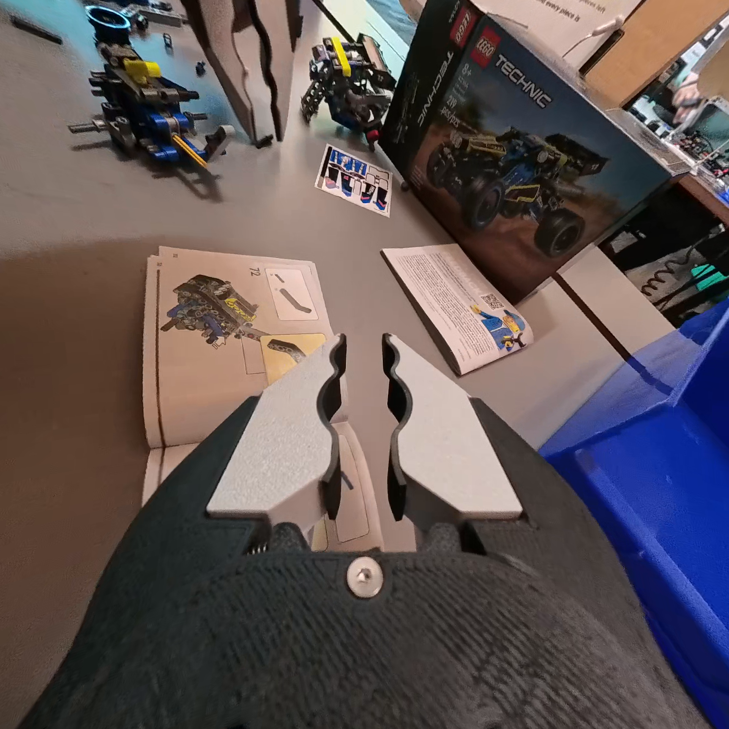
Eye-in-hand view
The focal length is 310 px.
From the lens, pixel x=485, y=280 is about 12.3 inches away.
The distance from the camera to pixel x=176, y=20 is 13.1 inches.
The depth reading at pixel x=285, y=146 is 12.1 inches.
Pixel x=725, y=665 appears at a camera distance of 6.1 inches.
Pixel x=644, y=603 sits 7.0 inches from the camera.
